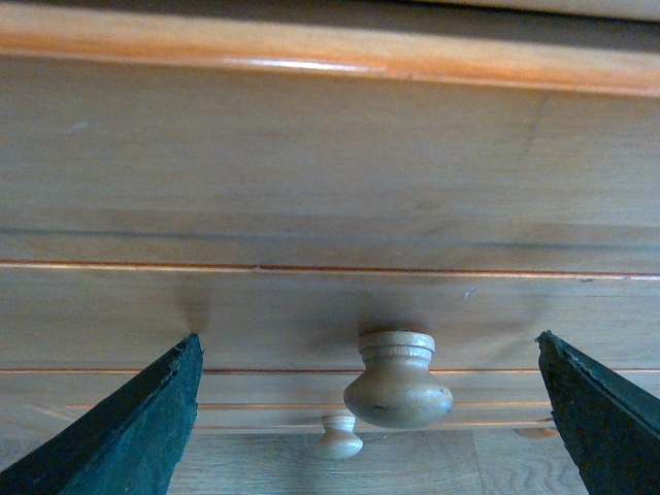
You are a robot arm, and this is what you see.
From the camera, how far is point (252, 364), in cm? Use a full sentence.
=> Point (252, 364) is at a depth of 12.4 cm.
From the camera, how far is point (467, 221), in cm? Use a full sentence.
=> In this image, the depth of point (467, 221) is roughly 6.0 cm.
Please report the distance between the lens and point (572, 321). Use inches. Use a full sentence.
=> Along the camera's viewing axis, point (572, 321) is 3.8 in out.
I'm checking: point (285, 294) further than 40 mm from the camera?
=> yes
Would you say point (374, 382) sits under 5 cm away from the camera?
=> no
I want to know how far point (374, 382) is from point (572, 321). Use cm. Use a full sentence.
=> distance from point (374, 382) to point (572, 321) is roughly 5.0 cm
